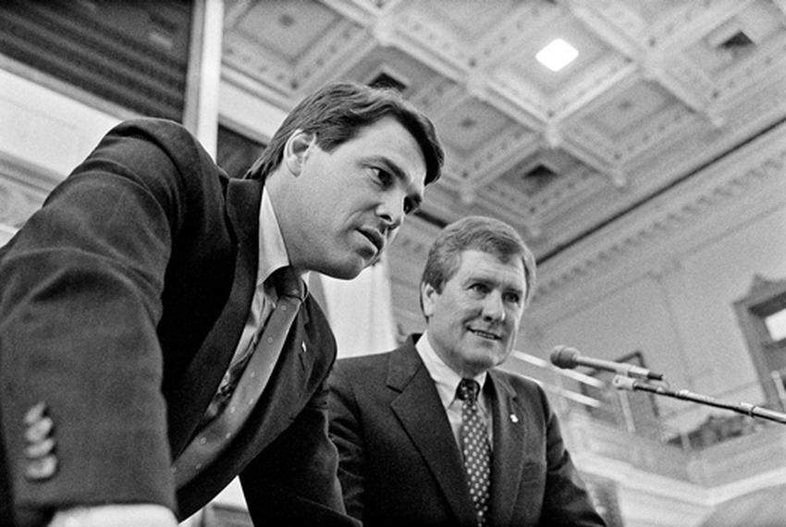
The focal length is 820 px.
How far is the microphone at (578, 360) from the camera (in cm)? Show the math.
Opposite edges: (549, 359), (661, 373)
True size parallel to the image plane: about 25.8 cm
Size in the image = sqrt((661 - 549)^2 + (373 - 359)^2) = 113 px
Distance from the camera = focal length * true size / size in the image = 820 * 25.8 / 113 = 187.2 cm
